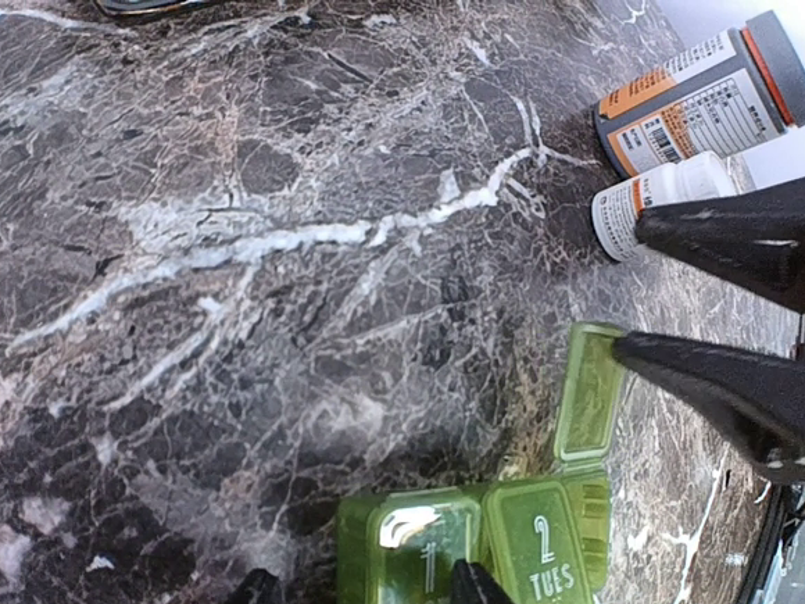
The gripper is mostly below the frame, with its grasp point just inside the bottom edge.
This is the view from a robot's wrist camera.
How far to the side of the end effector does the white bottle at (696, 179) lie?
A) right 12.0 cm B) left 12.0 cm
A
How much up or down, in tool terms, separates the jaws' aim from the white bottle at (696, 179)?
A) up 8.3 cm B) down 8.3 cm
A
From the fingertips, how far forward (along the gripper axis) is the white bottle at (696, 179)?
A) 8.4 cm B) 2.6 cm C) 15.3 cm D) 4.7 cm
A
